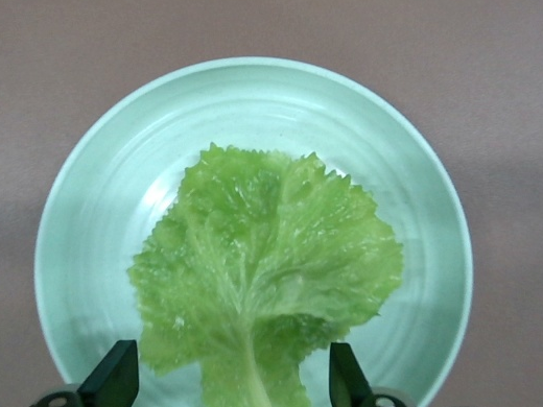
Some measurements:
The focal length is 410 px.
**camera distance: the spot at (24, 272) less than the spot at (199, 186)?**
no

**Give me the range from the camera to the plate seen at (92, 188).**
Close to 18.6 centimeters.

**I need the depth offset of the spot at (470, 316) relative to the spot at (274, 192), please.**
The gap is 3.4 centimeters.

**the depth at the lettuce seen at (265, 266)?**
The depth is 16.9 centimeters.

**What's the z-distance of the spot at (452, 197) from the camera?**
I'd say 17.6 centimeters.

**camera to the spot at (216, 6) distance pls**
It's roughly 19.9 centimeters from the lens.

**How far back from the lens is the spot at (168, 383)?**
That's 19.6 centimeters.

